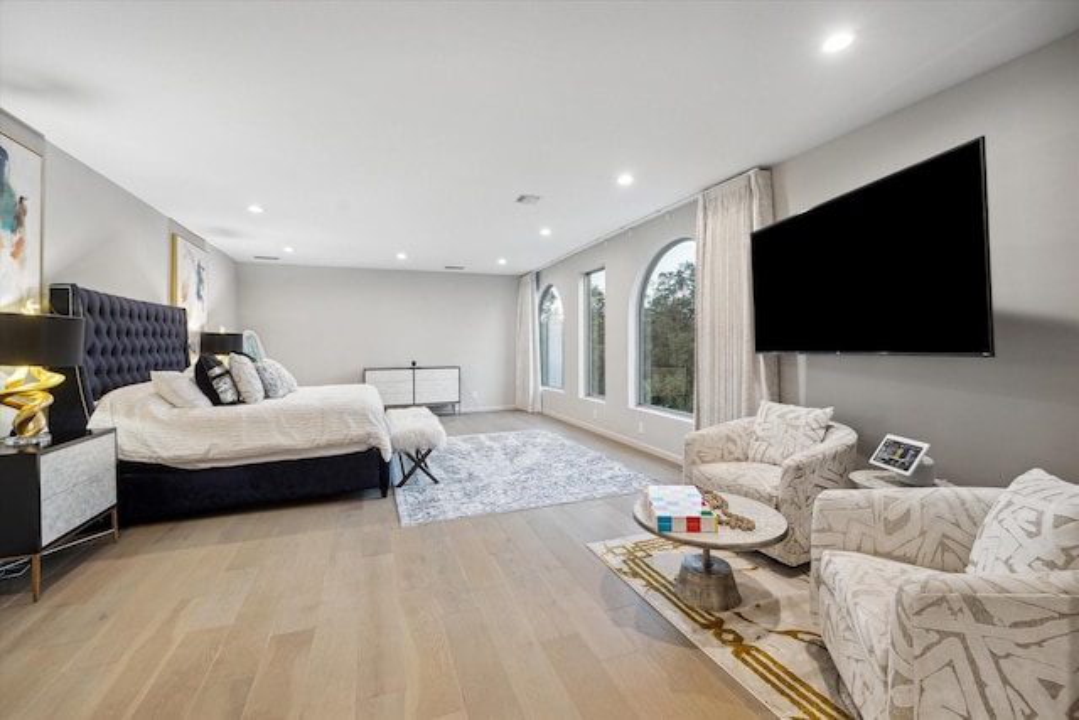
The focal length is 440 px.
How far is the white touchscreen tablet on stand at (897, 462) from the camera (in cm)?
207.2
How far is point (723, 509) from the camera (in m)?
1.954
